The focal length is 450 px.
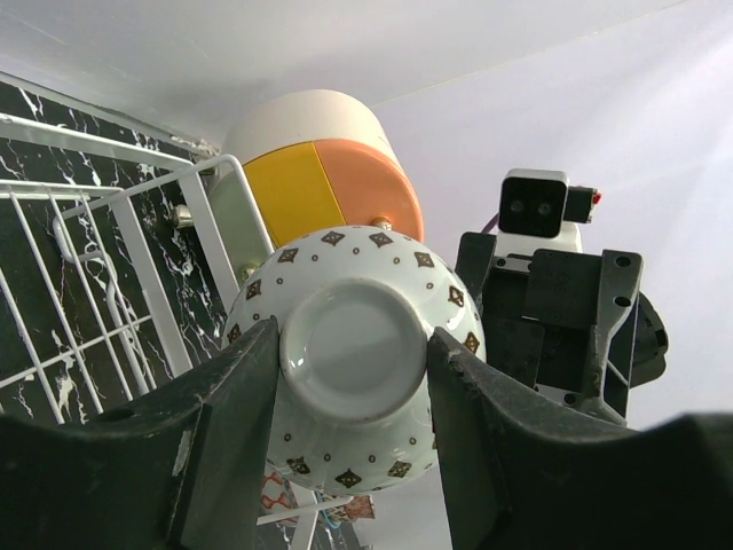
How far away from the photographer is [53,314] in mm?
285

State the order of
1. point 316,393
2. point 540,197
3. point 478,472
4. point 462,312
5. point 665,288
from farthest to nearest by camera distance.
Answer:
point 665,288 > point 540,197 > point 462,312 > point 316,393 > point 478,472

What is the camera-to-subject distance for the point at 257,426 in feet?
0.388

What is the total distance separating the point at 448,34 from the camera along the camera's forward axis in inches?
23.07

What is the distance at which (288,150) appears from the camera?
16.79 inches

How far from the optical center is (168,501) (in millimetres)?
65

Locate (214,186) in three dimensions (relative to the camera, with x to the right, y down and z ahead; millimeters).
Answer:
(-143, -91, 447)

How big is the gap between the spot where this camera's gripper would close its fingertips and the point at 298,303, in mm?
23

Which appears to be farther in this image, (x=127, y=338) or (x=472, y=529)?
(x=127, y=338)

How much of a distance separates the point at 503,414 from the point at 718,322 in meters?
0.842

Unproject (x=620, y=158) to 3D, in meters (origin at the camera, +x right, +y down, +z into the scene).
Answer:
(0.421, -0.192, 0.714)

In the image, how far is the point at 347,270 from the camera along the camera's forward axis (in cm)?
16.1

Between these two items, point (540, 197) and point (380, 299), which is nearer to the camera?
point (380, 299)

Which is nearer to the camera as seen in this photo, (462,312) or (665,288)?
(462,312)

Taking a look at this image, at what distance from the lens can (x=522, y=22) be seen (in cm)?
61.0

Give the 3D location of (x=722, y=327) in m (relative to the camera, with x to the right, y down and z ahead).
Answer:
(0.582, 0.078, 0.709)

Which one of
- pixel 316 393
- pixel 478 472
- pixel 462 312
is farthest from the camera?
pixel 462 312

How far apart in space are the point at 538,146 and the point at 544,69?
122 mm

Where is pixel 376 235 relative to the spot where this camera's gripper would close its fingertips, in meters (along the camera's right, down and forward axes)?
(0.009, -0.035, 0.024)

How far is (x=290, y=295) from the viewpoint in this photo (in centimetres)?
15.9

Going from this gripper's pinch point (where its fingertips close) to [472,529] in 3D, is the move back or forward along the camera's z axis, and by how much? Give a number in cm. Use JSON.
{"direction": "back", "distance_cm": 5.9}

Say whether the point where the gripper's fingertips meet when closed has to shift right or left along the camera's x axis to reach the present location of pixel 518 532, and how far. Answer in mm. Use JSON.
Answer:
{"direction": "right", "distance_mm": 27}

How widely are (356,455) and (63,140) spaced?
174 millimetres

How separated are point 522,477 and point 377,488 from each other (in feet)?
0.374

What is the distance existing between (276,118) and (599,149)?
0.531 m

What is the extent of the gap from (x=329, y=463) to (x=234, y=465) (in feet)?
0.211

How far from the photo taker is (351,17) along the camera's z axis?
46.6 centimetres
